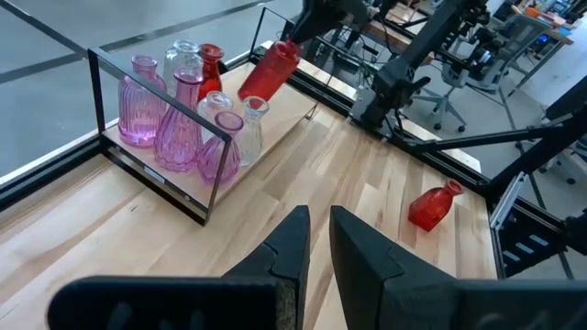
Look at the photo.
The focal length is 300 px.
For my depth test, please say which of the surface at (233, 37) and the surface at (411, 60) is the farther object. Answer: the surface at (233, 37)
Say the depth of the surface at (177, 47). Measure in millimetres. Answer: ~419mm
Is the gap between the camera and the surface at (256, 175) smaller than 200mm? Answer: no
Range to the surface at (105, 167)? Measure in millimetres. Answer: ~446mm
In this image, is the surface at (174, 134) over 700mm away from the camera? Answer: no
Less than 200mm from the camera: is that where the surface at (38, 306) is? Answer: no
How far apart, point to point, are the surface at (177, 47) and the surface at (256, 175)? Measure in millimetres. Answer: ~244mm
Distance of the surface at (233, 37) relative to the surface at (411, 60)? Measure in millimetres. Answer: ~2566mm
